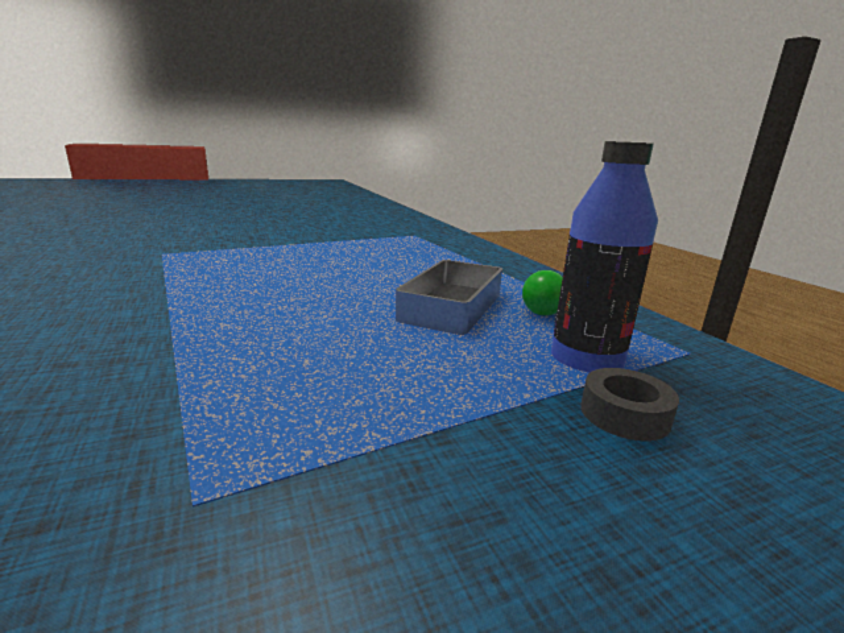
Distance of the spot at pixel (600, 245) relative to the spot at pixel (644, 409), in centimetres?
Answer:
10.9 centimeters.
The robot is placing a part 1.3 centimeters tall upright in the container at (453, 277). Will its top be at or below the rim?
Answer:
Yes.
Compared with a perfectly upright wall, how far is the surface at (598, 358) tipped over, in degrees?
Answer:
1 deg.
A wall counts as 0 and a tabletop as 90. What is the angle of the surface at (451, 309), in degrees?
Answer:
0 deg.
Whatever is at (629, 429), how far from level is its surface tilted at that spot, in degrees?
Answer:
90 deg.
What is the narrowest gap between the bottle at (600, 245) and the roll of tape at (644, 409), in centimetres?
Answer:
2.5 centimeters.
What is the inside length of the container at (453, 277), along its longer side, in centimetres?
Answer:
11.9 centimeters.
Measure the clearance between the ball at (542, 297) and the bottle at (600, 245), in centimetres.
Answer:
4.0 centimeters.
